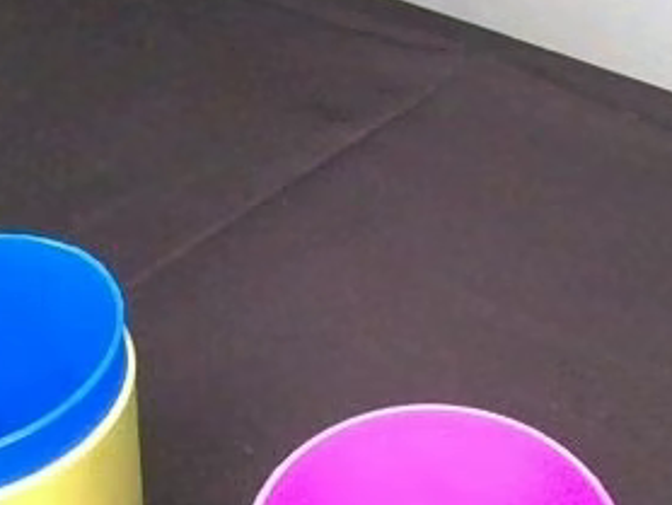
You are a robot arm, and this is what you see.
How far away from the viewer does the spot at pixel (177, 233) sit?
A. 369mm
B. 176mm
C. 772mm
A
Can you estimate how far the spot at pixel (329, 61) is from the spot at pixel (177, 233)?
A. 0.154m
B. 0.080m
A
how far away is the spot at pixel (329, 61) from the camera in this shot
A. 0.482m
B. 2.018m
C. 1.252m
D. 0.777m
A
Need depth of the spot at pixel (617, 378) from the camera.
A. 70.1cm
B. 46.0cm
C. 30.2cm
C
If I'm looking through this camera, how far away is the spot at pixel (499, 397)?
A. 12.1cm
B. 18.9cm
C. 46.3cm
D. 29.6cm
D
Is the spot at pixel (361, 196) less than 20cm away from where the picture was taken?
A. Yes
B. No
B
